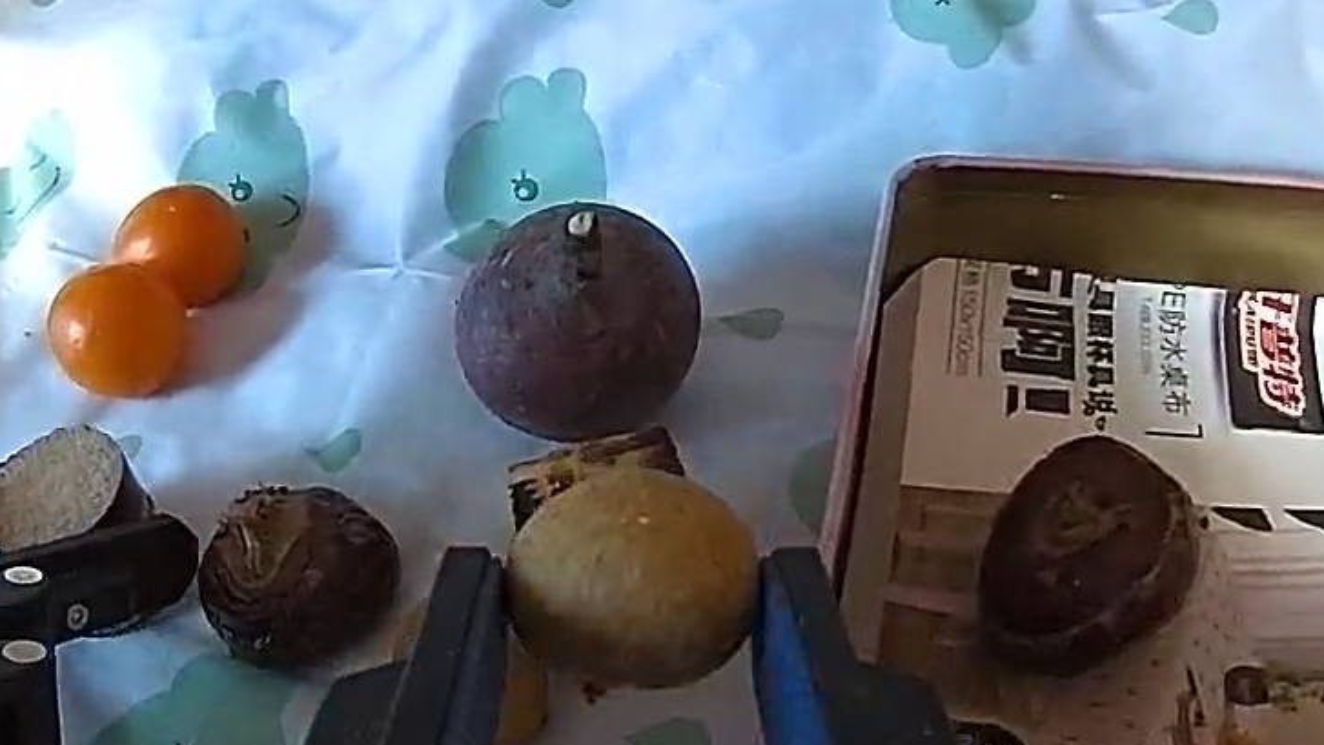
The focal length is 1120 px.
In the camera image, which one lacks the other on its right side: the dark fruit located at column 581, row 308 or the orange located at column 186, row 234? The dark fruit.
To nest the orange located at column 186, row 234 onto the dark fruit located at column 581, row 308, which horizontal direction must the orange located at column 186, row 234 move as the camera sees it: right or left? Right.
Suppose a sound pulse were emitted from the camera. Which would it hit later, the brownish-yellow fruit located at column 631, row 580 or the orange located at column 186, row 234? The orange.
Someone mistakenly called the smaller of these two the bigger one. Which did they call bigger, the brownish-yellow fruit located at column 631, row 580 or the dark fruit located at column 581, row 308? The brownish-yellow fruit.
